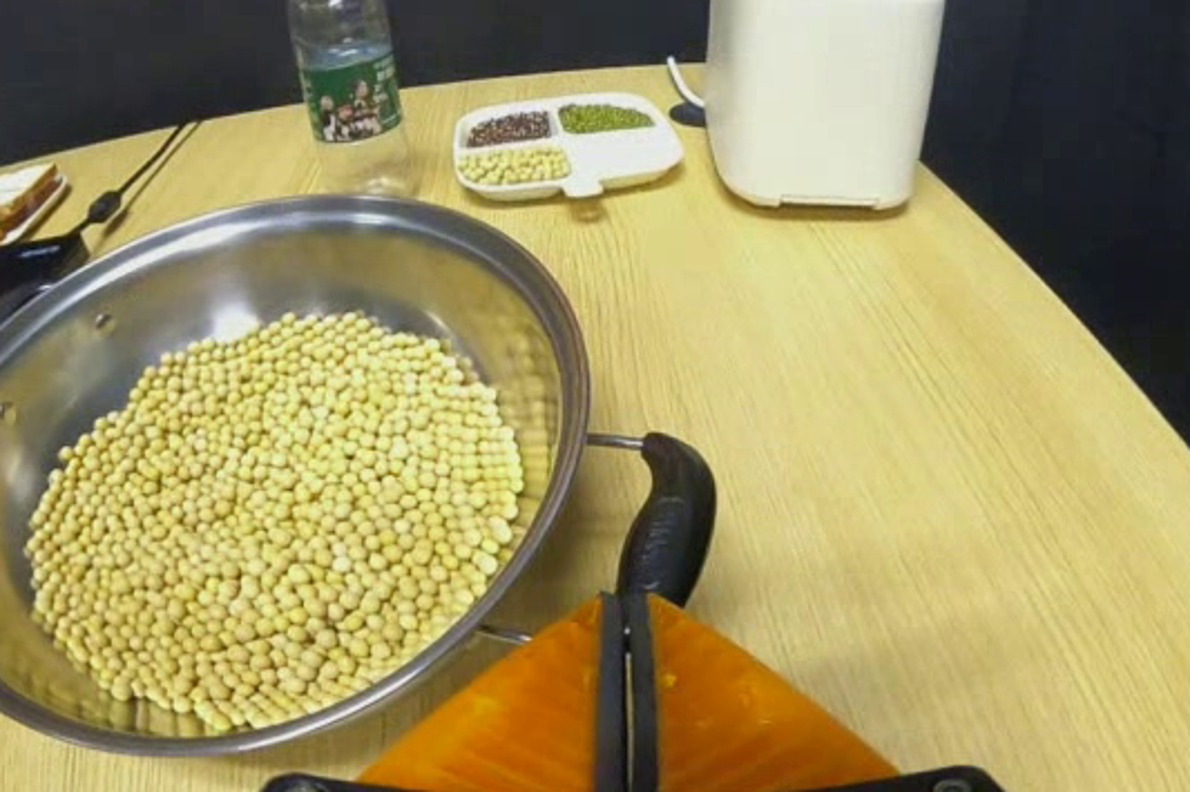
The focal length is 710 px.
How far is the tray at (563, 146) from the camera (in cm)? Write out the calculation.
Physical span ≈ 15.2 cm
Opposite edges: (453, 158), (675, 138)
Span in pixels = √((675 - 453)² + (158 - 138)²) = 223 px
Depth = focal length × physical span / span in pixels = 710 × 15.2 / 223 = 48.4 cm
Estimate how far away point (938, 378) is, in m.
0.30
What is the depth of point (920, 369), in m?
0.30
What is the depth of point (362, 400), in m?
0.27
